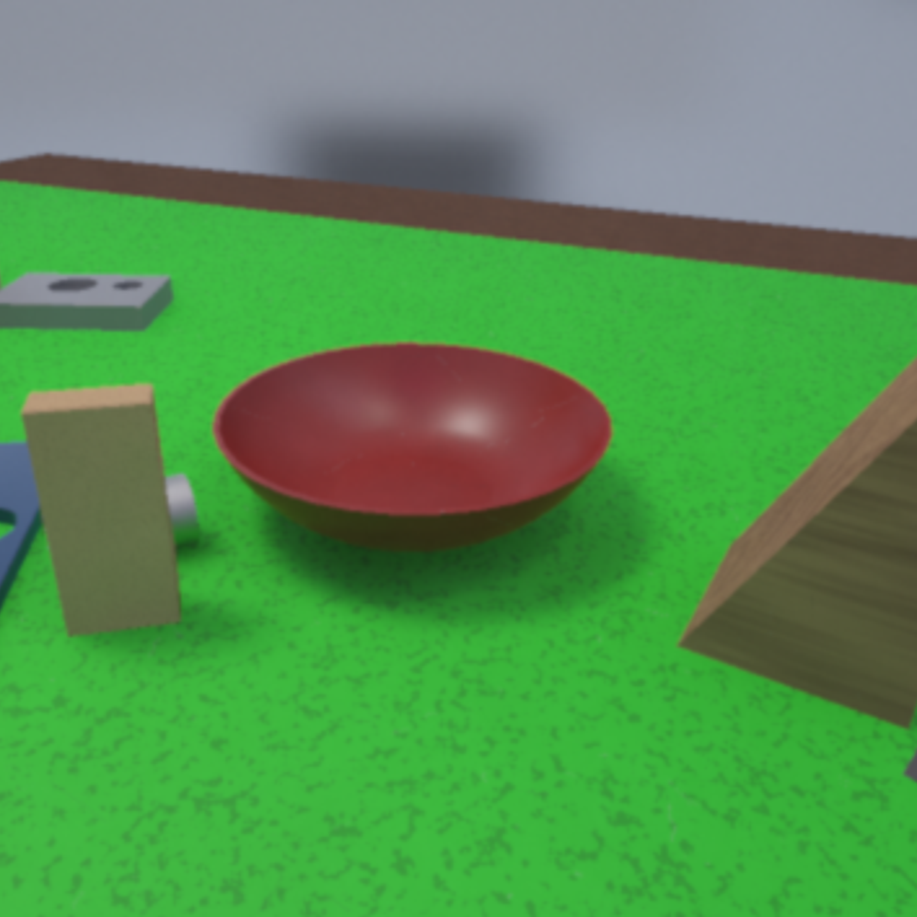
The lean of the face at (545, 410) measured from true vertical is 36°.
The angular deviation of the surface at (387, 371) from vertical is 32°.
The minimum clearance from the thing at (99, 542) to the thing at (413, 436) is 33 mm.
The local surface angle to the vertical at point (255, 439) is 38°.
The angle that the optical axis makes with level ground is 28°.
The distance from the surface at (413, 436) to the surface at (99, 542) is 201 mm.
